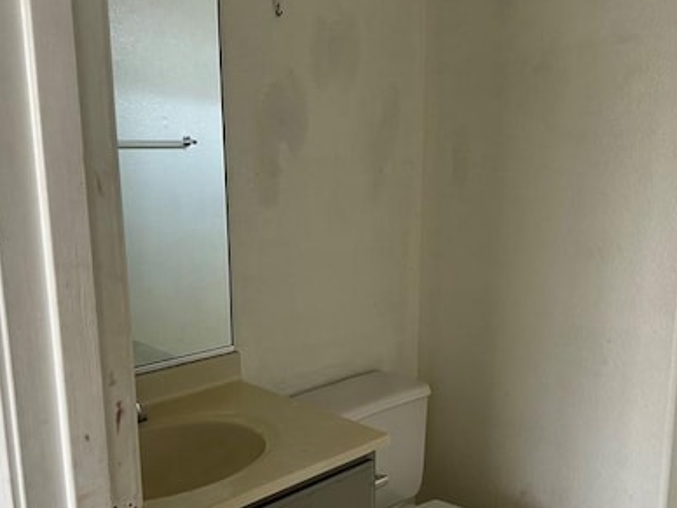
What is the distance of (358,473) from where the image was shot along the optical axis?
1.66 meters

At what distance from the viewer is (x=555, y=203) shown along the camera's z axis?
7.07ft

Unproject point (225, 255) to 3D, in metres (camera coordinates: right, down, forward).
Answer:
(-0.28, 0.01, 1.98)

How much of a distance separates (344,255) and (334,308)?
0.52ft

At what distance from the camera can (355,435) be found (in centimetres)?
168

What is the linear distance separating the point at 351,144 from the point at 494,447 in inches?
41.5

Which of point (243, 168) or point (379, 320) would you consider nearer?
point (243, 168)

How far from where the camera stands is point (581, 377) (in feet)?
7.02

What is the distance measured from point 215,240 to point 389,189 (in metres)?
0.66

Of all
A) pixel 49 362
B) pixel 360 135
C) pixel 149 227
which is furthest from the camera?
pixel 360 135

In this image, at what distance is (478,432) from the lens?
2.43m

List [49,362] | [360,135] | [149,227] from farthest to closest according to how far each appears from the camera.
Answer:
1. [360,135]
2. [149,227]
3. [49,362]

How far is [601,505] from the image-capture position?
6.99 ft

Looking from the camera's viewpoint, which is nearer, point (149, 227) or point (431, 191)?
point (149, 227)

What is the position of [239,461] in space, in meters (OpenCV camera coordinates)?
(-0.22, 0.47, 1.73)

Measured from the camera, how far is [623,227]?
2.01m

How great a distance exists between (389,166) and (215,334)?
2.56 feet

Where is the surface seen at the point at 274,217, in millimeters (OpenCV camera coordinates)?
(-167, -96, 2077)

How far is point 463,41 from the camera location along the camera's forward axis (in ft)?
7.68

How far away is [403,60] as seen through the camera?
2.38m

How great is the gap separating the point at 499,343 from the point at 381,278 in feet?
1.39

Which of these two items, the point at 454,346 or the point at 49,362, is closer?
the point at 49,362

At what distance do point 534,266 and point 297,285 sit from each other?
70cm
